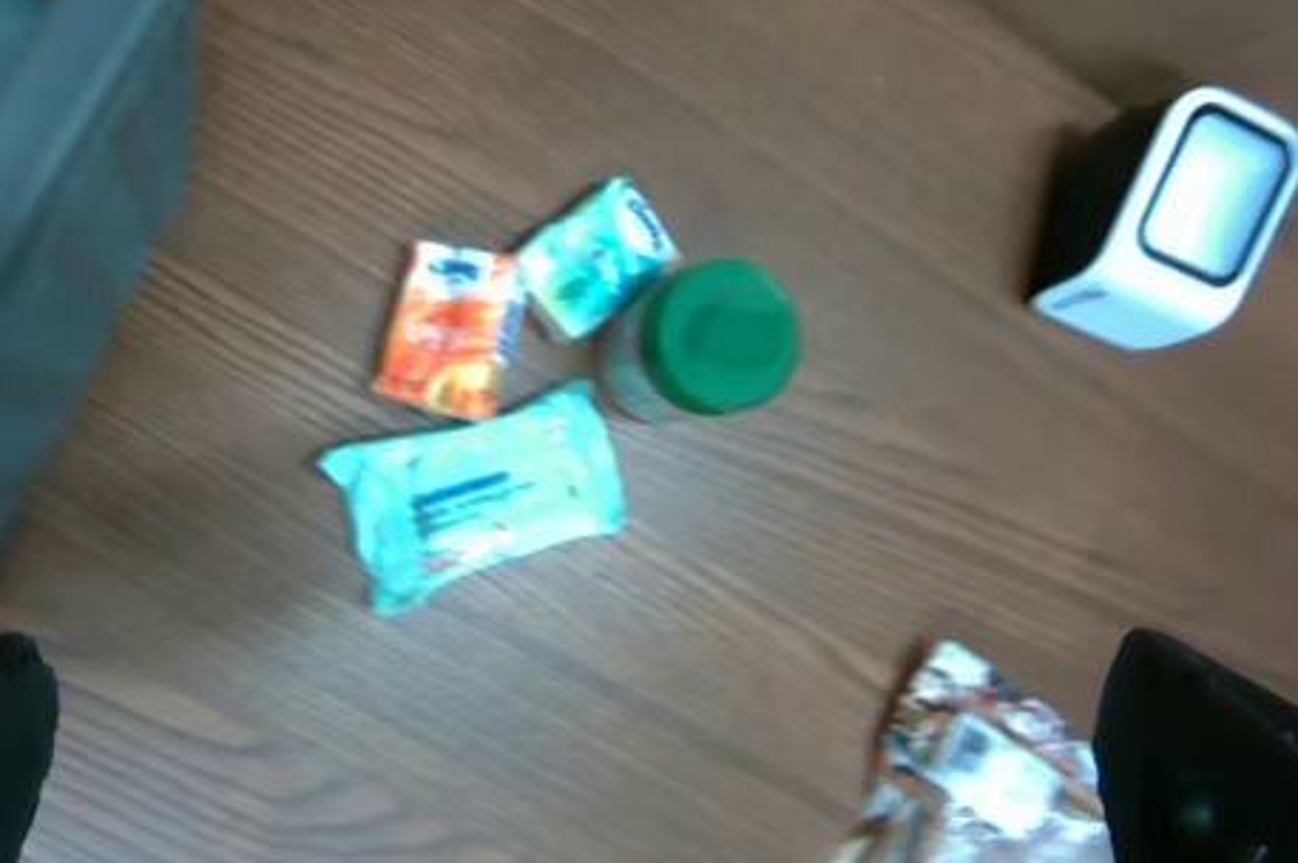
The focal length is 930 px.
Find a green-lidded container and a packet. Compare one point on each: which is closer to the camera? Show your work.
Green-lidded container: at (702, 344), depth ≈ 38.3 cm
Packet: at (475, 492), depth ≈ 42.1 cm
Depths: 38.3 < 42.1
Answer: green-lidded container
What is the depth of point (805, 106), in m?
0.510
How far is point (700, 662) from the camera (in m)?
0.456
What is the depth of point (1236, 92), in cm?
52.1
